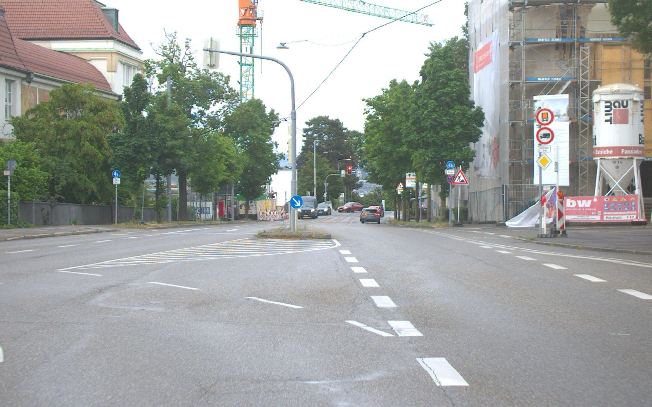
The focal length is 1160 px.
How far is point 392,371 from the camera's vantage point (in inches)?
378

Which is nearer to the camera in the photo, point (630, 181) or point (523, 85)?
point (630, 181)

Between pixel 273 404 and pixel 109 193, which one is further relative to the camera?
pixel 109 193

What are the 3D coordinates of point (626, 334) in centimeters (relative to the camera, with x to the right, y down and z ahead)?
(311, 138, 1194)

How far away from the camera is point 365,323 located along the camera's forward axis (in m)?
12.9

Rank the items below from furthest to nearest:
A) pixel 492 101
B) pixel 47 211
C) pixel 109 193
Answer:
pixel 492 101 > pixel 109 193 > pixel 47 211

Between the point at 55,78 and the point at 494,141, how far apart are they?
29.5 metres

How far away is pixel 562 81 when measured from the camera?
197 ft

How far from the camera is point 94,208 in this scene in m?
64.0

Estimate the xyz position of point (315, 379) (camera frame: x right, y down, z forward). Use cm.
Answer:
(-6, 140, 911)

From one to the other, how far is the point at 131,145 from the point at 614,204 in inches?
975

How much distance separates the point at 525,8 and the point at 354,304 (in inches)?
1974

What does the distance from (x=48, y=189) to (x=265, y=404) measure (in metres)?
49.1

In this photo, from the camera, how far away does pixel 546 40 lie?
193 feet

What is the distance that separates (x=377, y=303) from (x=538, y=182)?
1878 inches

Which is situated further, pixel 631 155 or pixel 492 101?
pixel 492 101

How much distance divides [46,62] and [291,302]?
6517 cm

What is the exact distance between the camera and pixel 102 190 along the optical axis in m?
63.6

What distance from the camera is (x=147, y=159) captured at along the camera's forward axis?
61.3 meters

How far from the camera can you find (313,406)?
8.03 meters

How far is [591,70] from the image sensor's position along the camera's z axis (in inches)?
2339

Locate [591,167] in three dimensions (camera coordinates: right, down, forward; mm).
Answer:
(13729, -1638, 59809)

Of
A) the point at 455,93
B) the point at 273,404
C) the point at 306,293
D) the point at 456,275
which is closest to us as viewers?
the point at 273,404
